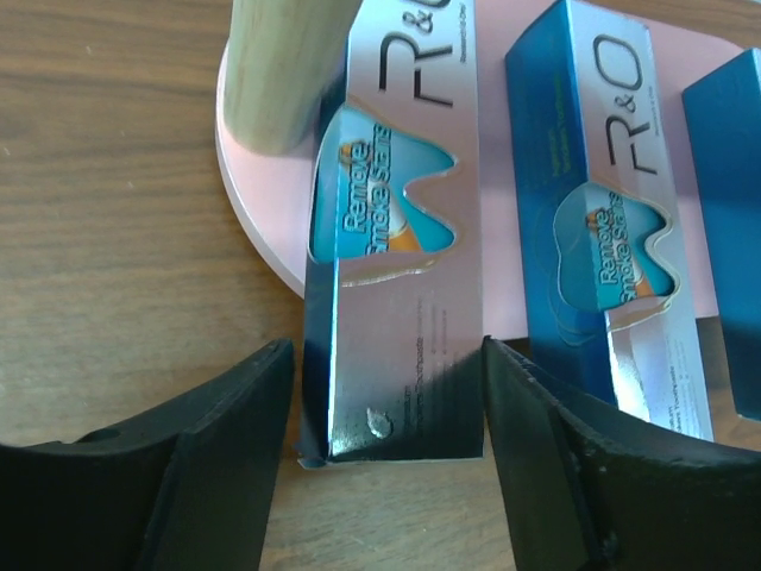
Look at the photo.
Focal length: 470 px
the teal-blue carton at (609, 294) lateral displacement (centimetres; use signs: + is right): 8.0
